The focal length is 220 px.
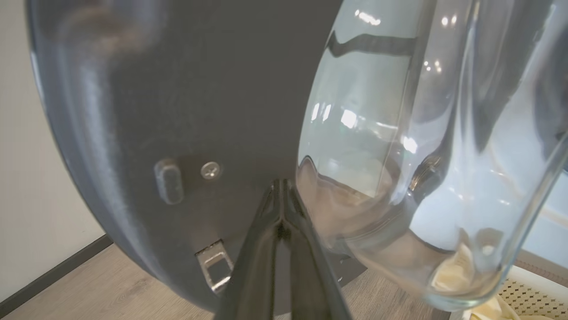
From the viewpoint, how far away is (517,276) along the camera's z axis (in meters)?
0.39

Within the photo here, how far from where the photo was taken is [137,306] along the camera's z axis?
1.691 ft

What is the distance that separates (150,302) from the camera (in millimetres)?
521

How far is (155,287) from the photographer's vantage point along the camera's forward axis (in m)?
0.55
